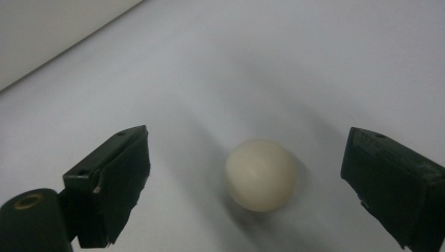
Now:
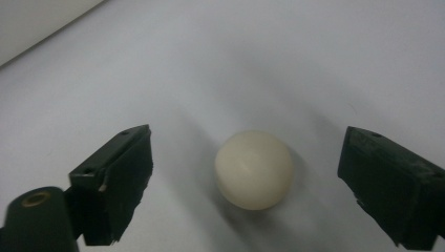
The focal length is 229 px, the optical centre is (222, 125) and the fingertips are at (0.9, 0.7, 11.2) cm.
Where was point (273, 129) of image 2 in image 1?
[277, 137]
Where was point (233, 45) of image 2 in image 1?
[238, 55]
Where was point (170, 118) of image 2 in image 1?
[181, 125]
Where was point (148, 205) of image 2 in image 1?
[160, 207]
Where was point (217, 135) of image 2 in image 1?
[226, 143]
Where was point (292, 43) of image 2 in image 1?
[293, 54]
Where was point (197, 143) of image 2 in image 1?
[207, 150]
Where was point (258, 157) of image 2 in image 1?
[265, 163]
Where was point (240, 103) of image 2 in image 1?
[247, 112]
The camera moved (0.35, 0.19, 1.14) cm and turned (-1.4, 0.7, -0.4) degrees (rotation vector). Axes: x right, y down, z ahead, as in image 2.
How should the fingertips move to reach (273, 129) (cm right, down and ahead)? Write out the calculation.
Match in image 1: (277, 137)
Lens distortion: small
Without the rotation = (277, 137) rotated by (1.4, -0.7, 0.4) degrees = (274, 132)
Shift in y = 132 − 129 = 3 px, too small to triangulate
Depth ≈ 14.6 cm
Right of the camera = (x − centre x) × depth / focal length = (273 − 222) × 14.6 / 229 = 3.3 cm
Down from the camera = (y − centre y) × depth / focal length = (129 − 125) × 14.6 / 229 = 0.3 cm
From the fingertips = (right, down, depth) − fingertips = (3.3, 0.3, 14.6) − (0.9, 0.7, 11.2) = (2.4, -0.4, 3.4) cm
Between the fingers? no
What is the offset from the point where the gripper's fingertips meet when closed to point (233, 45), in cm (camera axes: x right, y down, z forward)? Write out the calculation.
Match in image 1: (238, 55)
Lens distortion: small
Without the rotation = (238, 55) rotated by (1.4, -0.7, 0.4) degrees = (236, 49)
Shift in y = 49 − 45 = 4 px, too small to triangulate
Depth ≈ 17.4 cm
Right of the camera = (x − centre x) × depth / focal length = (233 − 222) × 17.4 / 229 = 0.8 cm
Down from the camera = (y − centre y) × depth / focal length = (45 − 125) × 17.4 / 229 = -6.1 cm
From the fingertips = (right, down, depth) − fingertips = (0.8, -6.1, 17.4) − (0.9, 0.7, 11.2) = (-0.1, -6.8, 6.2) cm
Between the fingers? no
